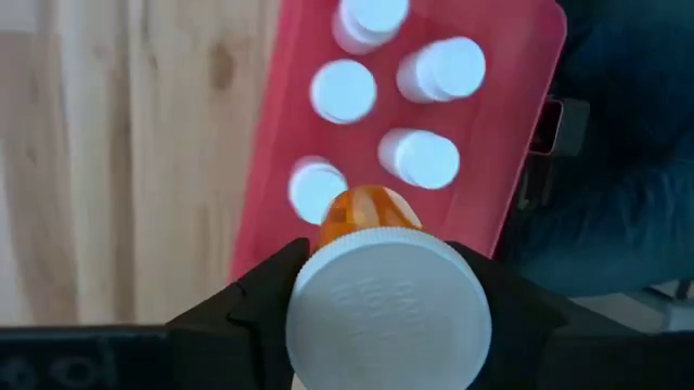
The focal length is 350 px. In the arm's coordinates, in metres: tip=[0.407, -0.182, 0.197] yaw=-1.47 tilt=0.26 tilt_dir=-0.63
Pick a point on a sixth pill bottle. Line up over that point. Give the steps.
Sixth pill bottle: pixel (378, 314)
Going straight down, the gripper lands at: (381, 258)
Offset right in the image ≈ -0.011 m
Offset up in the image ≈ 0.002 m
Image right, in the arm's axes = (cos(yaw), sin(yaw)) = (cos(-1.47), sin(-1.47)) = (0.101, -0.995)
Image up, in the arm's axes = (-sin(yaw), cos(yaw)) = (0.995, 0.101)
Move = offset right * image right + offset up * image up = -0.011 * (0.101, -0.995) + 0.002 * (0.995, 0.101) = (0.001, 0.011) m
Goal = tip + move = (0.407, -0.182) + (0.001, 0.011) = (0.408, -0.171) m
Length of the move = sqrt(0.001^2 + 0.011^2) = 0.011 m
Lined up to begin with (within 0.02 m)? 0.011 < 0.02, so yes
